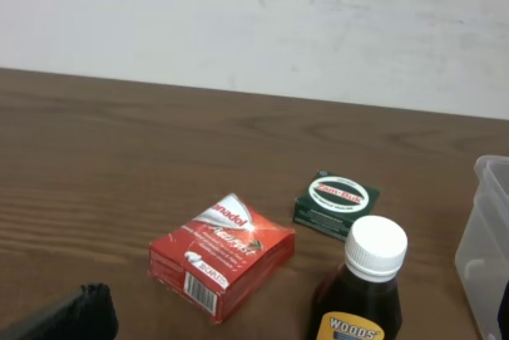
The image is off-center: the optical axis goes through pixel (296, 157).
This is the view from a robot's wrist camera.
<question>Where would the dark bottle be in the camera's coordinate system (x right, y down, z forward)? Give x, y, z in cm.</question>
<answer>3.0, 8.9, 22.1</answer>
